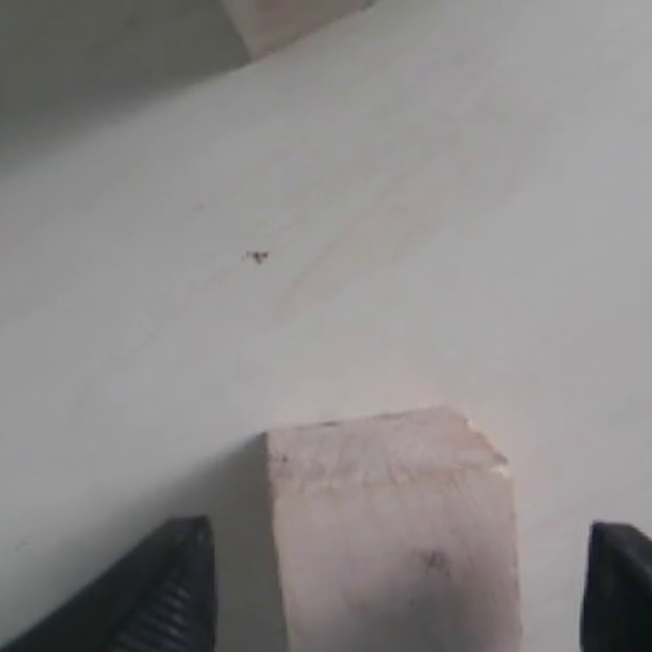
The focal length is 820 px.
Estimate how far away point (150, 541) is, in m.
0.10
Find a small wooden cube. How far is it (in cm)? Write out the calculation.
Position in the image: (391, 506)
Edges: (281, 577), (515, 548)
Span in the image = sqrt((515 - 281)**2 + (577 - 548)**2) = 236 px
Real span ~ 3.8 cm
Depth = focal length * real span / span in the image = 820 * 3.8 / 236 = 13.2 cm
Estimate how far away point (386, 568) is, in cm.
13.1
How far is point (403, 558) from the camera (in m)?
0.13
